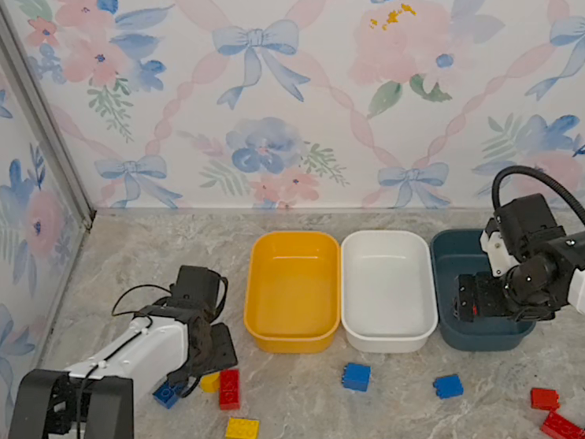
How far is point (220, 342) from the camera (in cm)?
88.9
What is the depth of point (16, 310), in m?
0.994
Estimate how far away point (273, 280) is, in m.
1.101
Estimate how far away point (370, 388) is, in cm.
97.9
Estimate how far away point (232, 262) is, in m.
1.153
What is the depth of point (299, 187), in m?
1.224
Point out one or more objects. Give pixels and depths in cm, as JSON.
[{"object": "white plastic bin", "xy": [388, 303], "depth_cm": 107.7}, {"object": "small red lego brick", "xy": [539, 399], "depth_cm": 96.3}]
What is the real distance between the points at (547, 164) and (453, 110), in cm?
24.3
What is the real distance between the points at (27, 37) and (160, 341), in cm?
64.8
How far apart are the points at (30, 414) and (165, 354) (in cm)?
16.7
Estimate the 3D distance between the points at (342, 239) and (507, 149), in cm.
37.4
